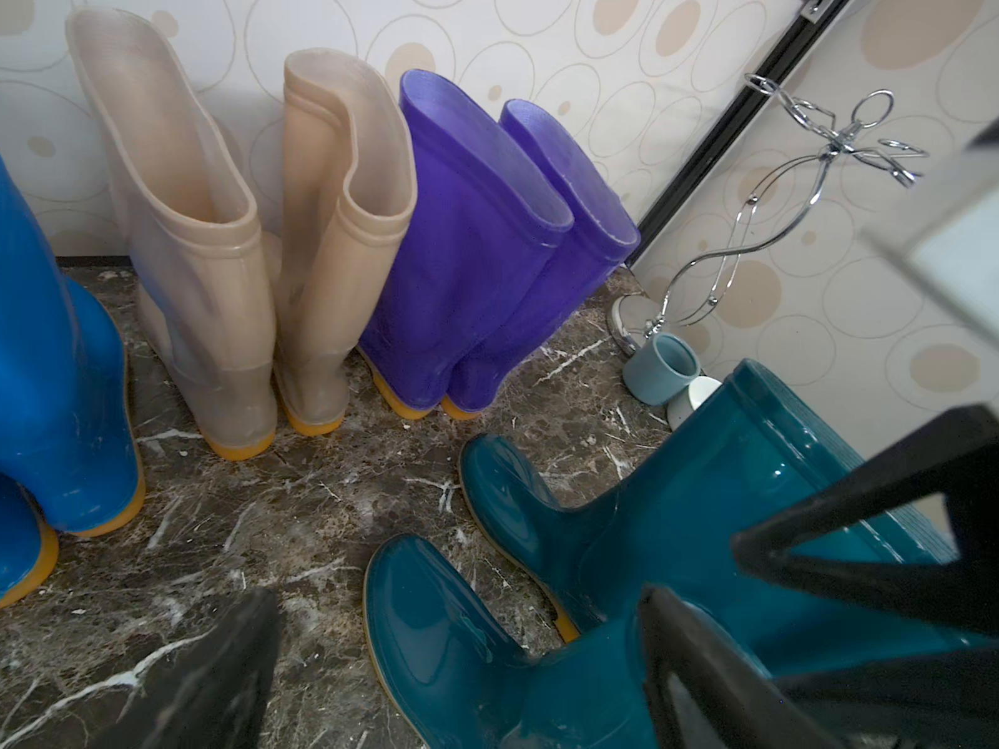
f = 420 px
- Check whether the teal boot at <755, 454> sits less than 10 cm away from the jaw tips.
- No.
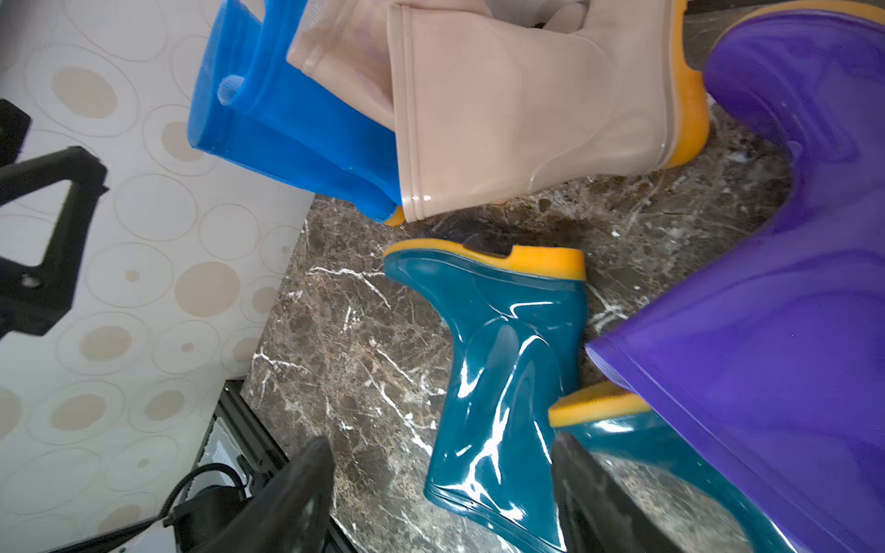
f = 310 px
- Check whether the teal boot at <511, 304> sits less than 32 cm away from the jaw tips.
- Yes.
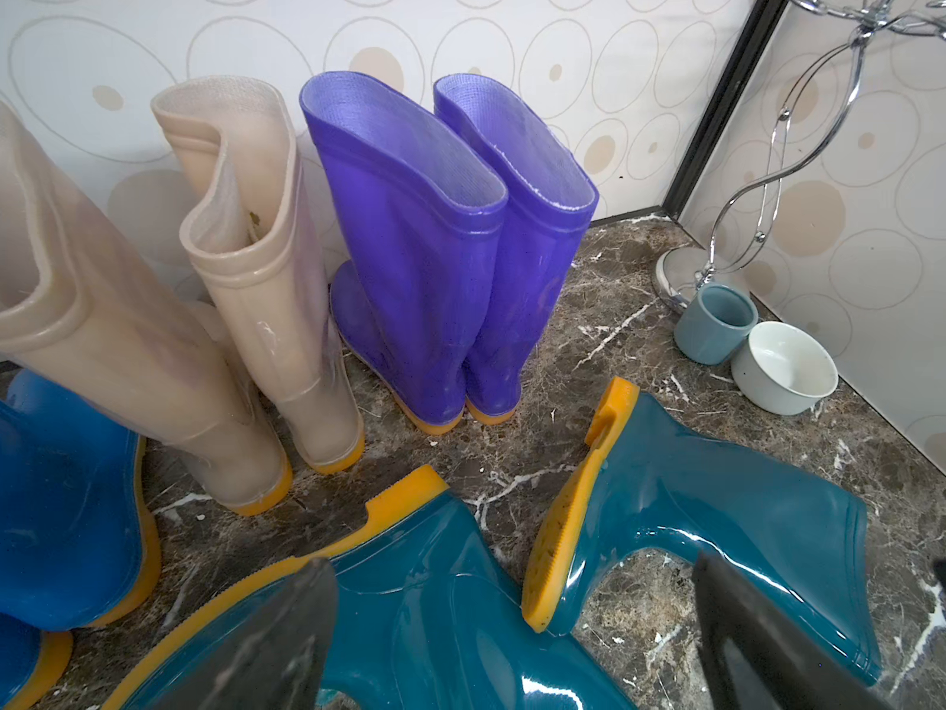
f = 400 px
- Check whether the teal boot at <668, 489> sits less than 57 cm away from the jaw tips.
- Yes.
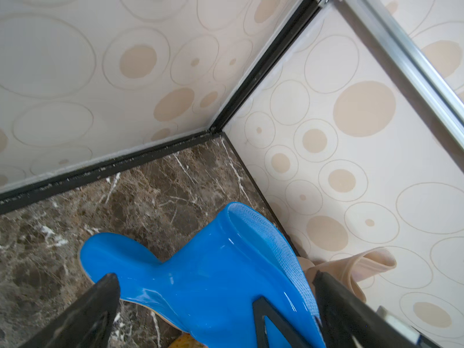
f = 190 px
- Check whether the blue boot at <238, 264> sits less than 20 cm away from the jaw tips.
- Yes.
